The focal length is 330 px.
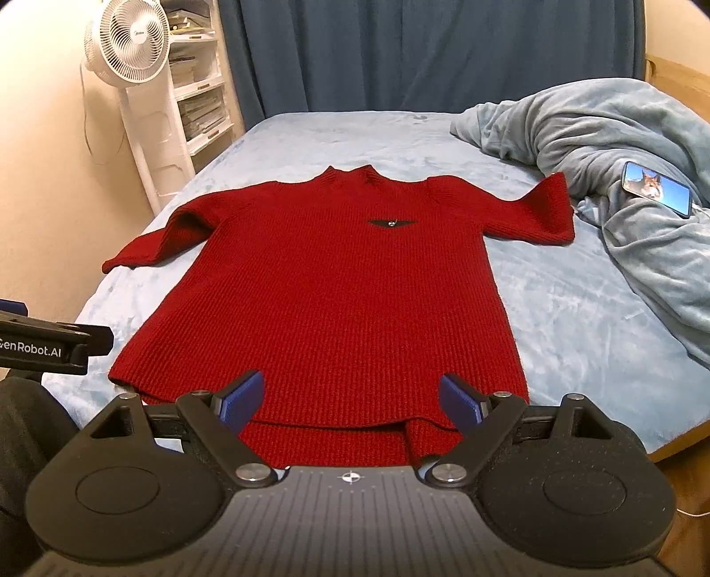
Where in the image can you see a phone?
[657, 189]

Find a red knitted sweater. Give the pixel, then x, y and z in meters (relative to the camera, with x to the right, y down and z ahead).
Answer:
[341,301], at (-0.015, 0.005, 0.439)

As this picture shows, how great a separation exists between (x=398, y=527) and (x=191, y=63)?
1.617 metres

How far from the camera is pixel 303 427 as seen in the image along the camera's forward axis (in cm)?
31.1

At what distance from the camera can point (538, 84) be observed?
1.114 meters

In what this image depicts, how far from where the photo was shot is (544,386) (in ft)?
1.090

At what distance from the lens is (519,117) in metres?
0.727

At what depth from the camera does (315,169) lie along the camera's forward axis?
2.734 ft

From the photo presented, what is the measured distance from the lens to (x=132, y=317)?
1.433 feet

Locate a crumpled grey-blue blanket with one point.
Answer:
(621, 146)

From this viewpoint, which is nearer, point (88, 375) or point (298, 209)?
point (88, 375)

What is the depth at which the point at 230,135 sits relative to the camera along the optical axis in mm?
1413

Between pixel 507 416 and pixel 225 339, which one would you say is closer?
pixel 507 416

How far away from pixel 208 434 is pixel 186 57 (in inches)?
61.35

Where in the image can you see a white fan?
(129, 45)

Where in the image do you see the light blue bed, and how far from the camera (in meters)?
(577,310), 0.415 meters

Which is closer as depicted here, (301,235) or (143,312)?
(143,312)

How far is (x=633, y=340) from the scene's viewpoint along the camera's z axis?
361 mm

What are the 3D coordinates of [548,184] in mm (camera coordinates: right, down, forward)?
(383, -222, 545)

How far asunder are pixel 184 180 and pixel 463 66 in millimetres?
1276

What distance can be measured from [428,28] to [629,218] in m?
1.202

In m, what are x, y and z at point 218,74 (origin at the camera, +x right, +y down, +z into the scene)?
(-0.633, -1.055, 1.219)
